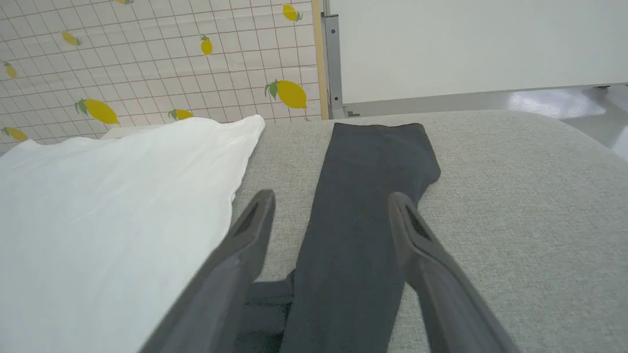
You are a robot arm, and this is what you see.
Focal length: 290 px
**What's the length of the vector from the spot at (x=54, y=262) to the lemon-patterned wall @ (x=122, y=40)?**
approximately 752 millimeters

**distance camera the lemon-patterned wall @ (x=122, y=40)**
approximately 740 millimeters

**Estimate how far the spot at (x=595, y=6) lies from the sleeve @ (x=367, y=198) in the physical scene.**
approximately 1154 millimeters

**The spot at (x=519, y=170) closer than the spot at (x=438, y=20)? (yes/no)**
yes

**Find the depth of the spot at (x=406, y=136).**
approximately 292 millimeters

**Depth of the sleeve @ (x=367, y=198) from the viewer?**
approximately 221 millimeters

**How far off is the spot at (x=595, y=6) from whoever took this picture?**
approximately 813 millimeters

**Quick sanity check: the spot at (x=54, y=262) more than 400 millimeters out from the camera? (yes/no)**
no

